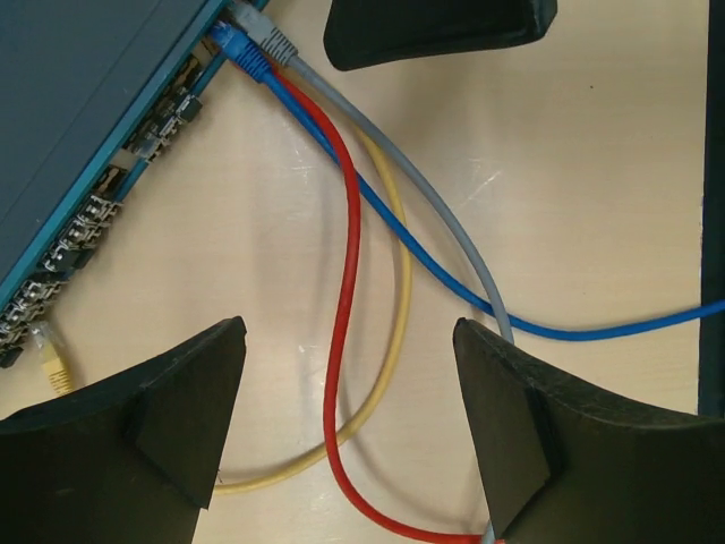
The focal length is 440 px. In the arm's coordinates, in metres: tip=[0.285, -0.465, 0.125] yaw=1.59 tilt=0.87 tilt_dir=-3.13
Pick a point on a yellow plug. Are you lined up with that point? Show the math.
Yellow plug: at (53, 365)
Where the gripper would land if it went straight down: (353, 306)
Offset right in the image: about -0.165 m
Offset up in the image: about -0.031 m
Image right, in the arm's axes = (cos(yaw), sin(yaw)) = (cos(1.59), sin(1.59)) = (-0.019, 1.000)
Image up, in the arm's axes = (-sin(yaw), cos(yaw)) = (-1.000, -0.019)
Move = offset right * image right + offset up * image up = -0.165 * (-0.019, 1.000) + (-0.031) * (-1.000, -0.019) = (0.034, -0.164) m
New position = tip + move = (0.285, -0.465) + (0.034, -0.164) = (0.319, -0.629) m
Length of the move = sqrt(0.034^2 + (-0.164)^2) = 0.167 m
Lined up (within 0.02 m)? 0.167 >= 0.02, so no
